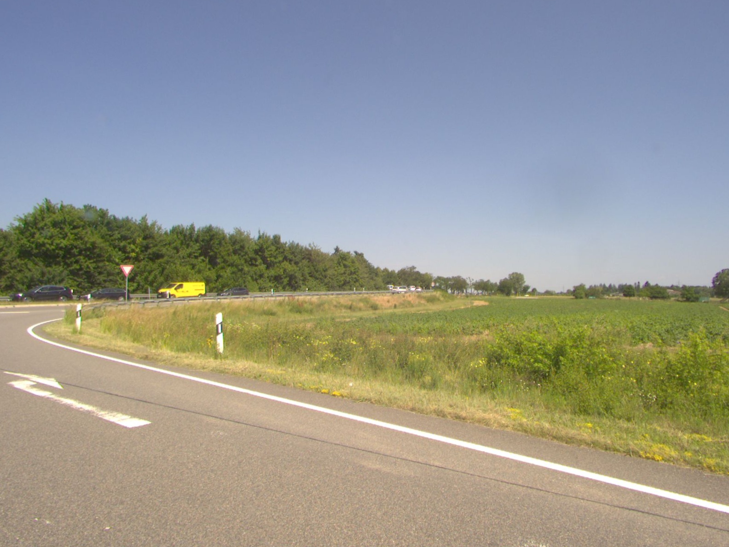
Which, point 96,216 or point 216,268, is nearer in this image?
point 96,216

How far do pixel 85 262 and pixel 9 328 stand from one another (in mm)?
35402

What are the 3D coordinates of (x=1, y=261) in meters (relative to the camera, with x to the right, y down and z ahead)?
(-36.87, -1.19, 46.30)

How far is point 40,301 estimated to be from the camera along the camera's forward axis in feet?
116

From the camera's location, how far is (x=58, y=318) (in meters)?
23.7

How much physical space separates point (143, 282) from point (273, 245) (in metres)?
28.8

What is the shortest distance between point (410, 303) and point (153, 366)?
231 ft

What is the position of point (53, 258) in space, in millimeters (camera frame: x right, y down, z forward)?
(-32246, -1452, 47250)

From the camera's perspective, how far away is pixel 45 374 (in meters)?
7.94

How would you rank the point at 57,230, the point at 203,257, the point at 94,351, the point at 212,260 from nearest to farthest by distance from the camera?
the point at 94,351 < the point at 57,230 < the point at 203,257 < the point at 212,260

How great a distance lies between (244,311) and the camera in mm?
40261

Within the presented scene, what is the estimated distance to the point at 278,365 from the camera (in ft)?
36.0

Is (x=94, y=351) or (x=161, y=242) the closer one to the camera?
(x=94, y=351)

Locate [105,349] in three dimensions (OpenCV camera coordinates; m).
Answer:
(-6.75, 1.90, 11.80)

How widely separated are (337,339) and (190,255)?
57.8 meters

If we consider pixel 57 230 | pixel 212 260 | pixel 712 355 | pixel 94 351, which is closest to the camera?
pixel 712 355

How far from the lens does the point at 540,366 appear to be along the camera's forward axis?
777cm

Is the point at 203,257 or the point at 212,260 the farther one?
the point at 212,260

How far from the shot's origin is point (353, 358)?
10.8 meters

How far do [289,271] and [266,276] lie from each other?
536 cm

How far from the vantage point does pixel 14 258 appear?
4662 cm

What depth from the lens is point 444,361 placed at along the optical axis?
1034cm

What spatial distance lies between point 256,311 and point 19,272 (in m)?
25.6
